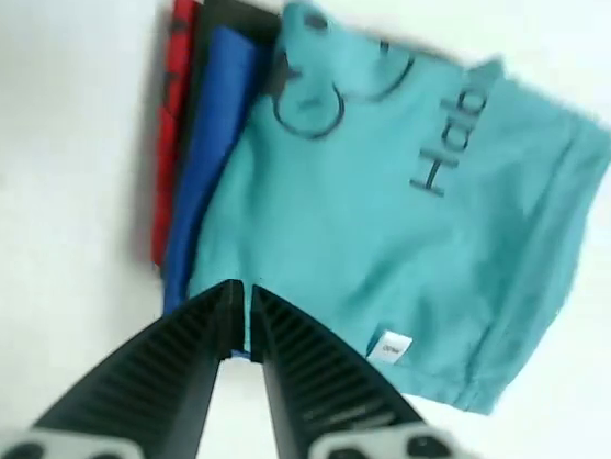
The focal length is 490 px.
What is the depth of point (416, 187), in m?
0.221
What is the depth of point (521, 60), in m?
0.299
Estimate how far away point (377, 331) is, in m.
0.218
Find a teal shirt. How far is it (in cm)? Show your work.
Position in the image: (392, 215)
Edge pixels: (237, 144), (574, 273)
Size in the image = sqrt((574 - 237)^2 + (273 - 144)^2) = 361 px
True size ≈ 16.8 cm
Distance = focal length * true size / size in the image = 490 * 16.8 / 361 = 22.8 cm
